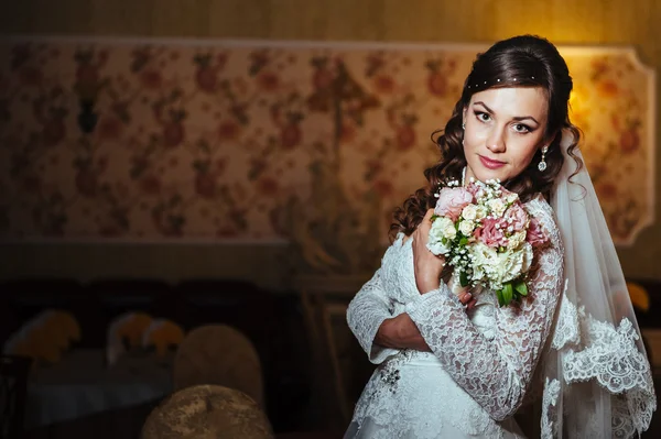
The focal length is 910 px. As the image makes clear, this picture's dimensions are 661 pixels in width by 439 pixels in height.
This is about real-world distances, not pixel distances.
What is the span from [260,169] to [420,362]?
14.3 feet

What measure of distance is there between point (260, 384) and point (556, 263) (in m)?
2.22

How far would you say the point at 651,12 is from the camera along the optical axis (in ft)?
21.1

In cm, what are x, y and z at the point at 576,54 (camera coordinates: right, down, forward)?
(174, -117, 641)

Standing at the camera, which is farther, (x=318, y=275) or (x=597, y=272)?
(x=318, y=275)

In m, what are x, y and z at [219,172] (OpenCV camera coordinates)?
(-0.77, -0.33, 6.29)

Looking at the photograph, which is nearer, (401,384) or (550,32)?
(401,384)

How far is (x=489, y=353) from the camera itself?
1.81 metres

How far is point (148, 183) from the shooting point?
6.28m

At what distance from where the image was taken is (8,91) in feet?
20.5

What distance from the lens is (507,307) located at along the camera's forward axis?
6.03 feet

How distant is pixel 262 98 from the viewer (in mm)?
6289

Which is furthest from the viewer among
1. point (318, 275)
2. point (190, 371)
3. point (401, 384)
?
point (318, 275)

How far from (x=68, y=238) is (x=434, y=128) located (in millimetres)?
2662

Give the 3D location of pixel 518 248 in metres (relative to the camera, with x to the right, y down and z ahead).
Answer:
(0.37, 0.06, 1.77)

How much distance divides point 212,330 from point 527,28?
370 centimetres

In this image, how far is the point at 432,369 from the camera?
2016 millimetres

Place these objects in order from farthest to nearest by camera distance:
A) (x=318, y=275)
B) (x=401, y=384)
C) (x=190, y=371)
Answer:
1. (x=318, y=275)
2. (x=190, y=371)
3. (x=401, y=384)

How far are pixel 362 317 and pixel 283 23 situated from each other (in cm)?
451

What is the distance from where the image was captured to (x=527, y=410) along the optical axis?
8.60ft

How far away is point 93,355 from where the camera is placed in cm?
468

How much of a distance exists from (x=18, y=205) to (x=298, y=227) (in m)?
1.96

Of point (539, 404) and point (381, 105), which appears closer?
point (539, 404)
